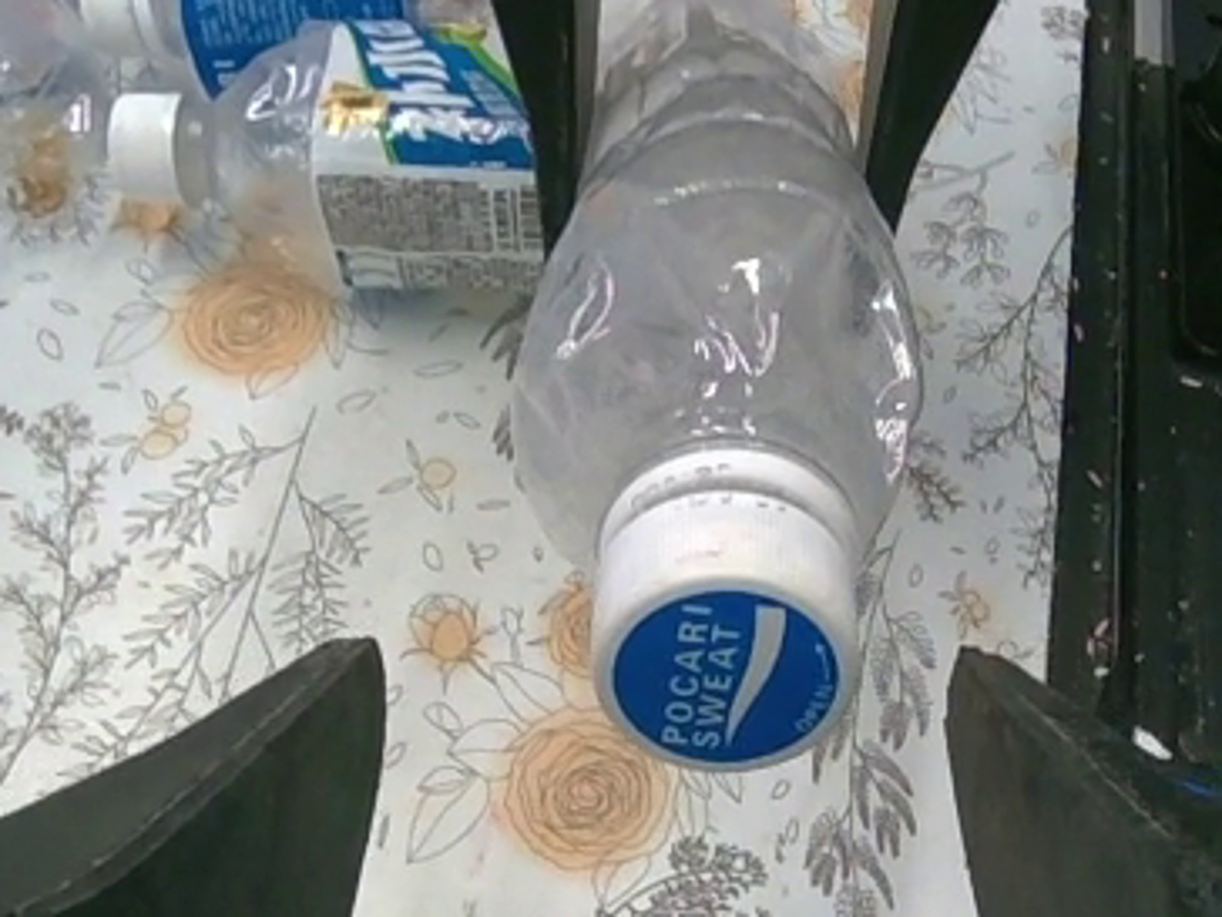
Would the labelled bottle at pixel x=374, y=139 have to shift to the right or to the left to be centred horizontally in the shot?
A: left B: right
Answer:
B
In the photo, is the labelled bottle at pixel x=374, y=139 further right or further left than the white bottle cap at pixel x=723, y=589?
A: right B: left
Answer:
B
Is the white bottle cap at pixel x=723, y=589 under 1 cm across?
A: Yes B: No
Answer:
B
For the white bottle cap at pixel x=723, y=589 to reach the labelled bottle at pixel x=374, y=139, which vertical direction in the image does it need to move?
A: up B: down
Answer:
A
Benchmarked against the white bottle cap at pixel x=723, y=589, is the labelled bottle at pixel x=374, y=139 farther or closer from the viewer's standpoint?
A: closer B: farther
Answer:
B
